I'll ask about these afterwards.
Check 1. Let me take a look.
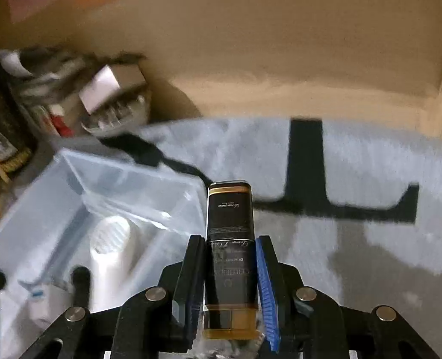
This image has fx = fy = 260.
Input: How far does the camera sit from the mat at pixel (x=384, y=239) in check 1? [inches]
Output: 7.6 inches
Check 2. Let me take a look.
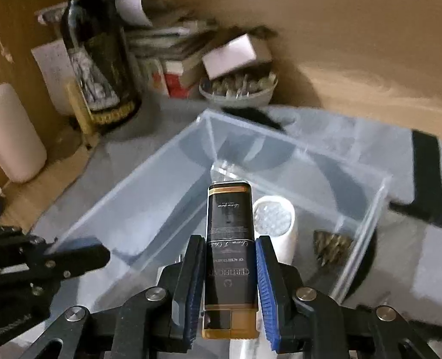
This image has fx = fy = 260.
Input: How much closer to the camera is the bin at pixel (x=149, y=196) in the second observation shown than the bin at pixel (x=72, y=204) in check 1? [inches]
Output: 1.6 inches
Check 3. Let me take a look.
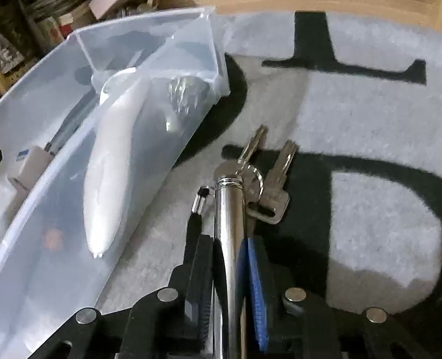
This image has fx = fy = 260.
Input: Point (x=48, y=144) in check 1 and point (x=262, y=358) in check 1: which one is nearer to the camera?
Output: point (x=262, y=358) in check 1
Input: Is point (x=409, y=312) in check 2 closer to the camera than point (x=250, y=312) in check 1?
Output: no
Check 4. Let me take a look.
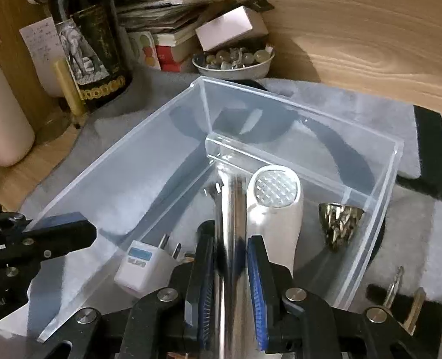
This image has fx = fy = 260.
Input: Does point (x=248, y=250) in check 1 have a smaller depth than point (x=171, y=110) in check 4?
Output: yes
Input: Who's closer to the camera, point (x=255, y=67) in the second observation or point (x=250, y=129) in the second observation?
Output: point (x=250, y=129) in the second observation
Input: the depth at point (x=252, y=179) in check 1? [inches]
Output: 10.6 inches
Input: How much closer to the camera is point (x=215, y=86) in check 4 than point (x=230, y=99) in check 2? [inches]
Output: 4.6 inches
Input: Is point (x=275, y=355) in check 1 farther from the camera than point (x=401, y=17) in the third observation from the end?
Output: no
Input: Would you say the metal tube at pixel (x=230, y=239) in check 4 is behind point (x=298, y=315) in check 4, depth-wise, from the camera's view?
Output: yes
